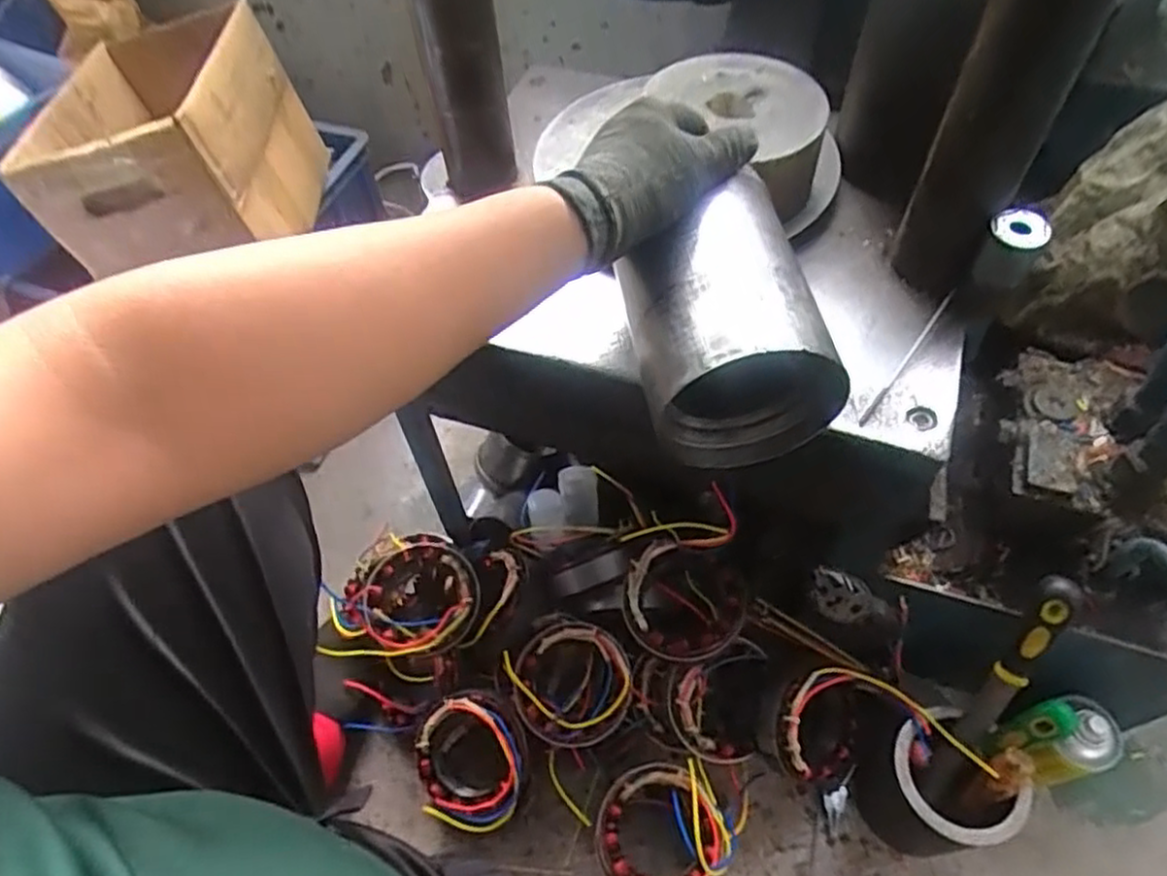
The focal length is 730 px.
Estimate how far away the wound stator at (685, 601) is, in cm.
70.7
